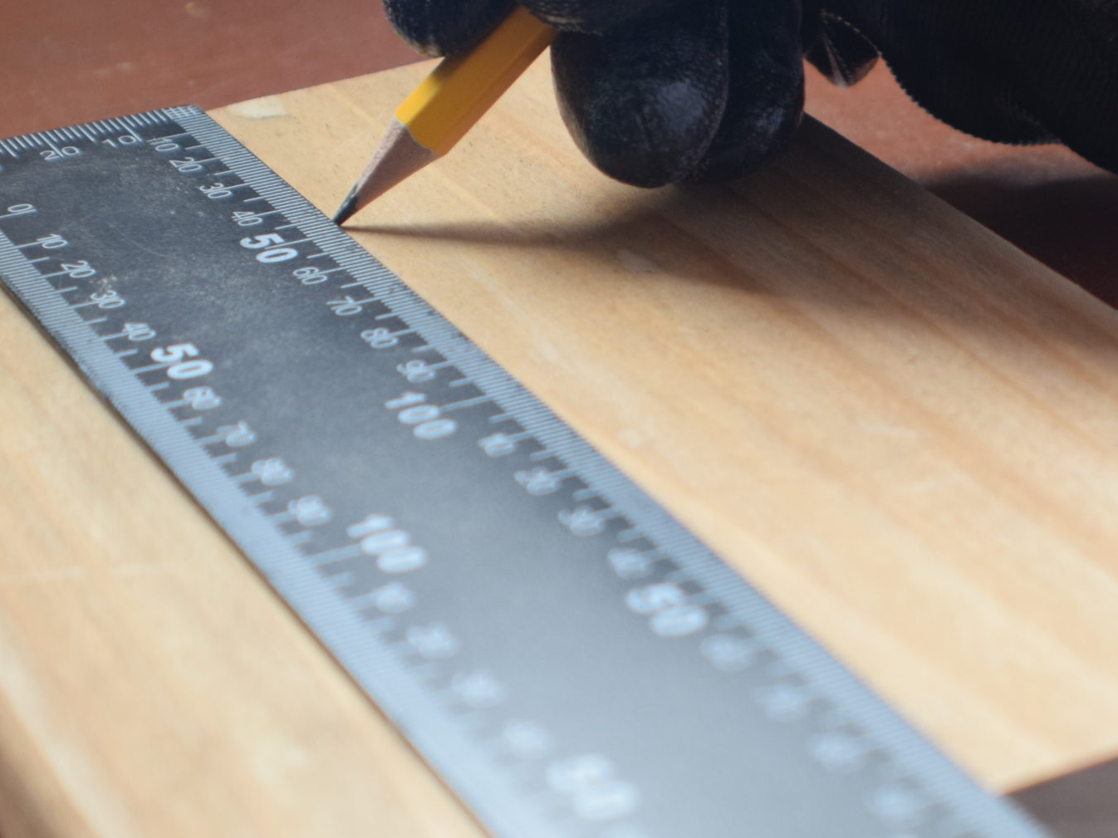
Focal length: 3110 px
Checking: how far is the yellow pencil at pixel 448,105 from my camera right now in cm? Reply in plain English. Answer: The yellow pencil at pixel 448,105 has a depth from the camera of 35.7 cm.
I'd like the distance from the camera to pixel 1098,750. (in cm) Reply in plain English. Answer: From the lens, pixel 1098,750 is about 26.7 cm away.
Under 10 cm from the camera, pixel 173,654? Return a boolean. Answer: False
What's the depth to pixel 456,708 in cm? Reply in plain English. Answer: Pixel 456,708 appears at a camera distance of 27.1 cm.
